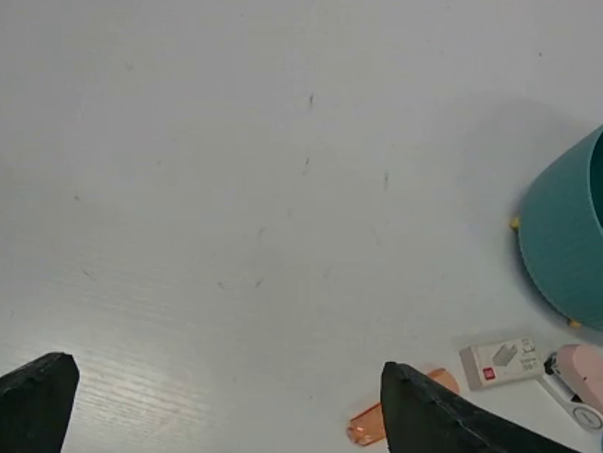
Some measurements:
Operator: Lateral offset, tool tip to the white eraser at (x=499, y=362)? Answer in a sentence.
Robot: Taken left-right from the claw, the white eraser at (x=499, y=362) is located 183mm to the right.
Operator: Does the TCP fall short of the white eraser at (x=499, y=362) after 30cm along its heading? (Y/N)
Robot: N
